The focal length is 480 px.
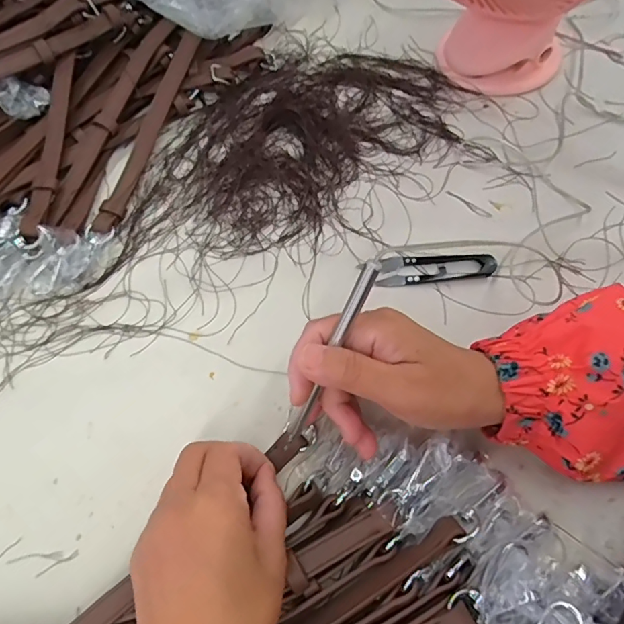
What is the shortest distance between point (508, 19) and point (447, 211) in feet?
0.559

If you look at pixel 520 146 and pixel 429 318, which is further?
pixel 520 146

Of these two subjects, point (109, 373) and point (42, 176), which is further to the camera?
point (42, 176)

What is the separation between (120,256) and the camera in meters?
0.377

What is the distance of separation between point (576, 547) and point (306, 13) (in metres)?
0.498

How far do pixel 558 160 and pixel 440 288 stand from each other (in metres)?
0.157

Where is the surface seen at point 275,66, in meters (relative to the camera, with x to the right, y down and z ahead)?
(-0.034, -0.229, 0.445)

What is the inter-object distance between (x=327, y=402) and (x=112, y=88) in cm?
32.6

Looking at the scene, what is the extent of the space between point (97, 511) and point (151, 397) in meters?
0.078

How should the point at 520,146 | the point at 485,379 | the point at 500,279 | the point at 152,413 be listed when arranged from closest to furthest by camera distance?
the point at 485,379, the point at 152,413, the point at 500,279, the point at 520,146

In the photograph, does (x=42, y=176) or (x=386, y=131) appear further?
(x=386, y=131)

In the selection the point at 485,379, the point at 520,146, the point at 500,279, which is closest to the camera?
the point at 485,379

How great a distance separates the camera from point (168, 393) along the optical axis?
1.104ft

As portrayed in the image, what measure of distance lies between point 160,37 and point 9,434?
0.343 meters

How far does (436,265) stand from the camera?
0.371 m

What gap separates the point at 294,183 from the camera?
39.8cm

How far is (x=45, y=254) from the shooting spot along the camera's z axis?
1.213ft

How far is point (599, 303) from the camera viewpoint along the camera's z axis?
0.930 ft

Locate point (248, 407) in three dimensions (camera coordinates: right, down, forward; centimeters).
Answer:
(-4.4, 6.6, 33.0)

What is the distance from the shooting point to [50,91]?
398 millimetres

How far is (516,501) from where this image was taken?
11.86 inches

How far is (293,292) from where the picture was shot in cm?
36.7

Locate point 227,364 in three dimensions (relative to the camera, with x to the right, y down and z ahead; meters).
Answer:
(-0.061, 0.038, 0.345)
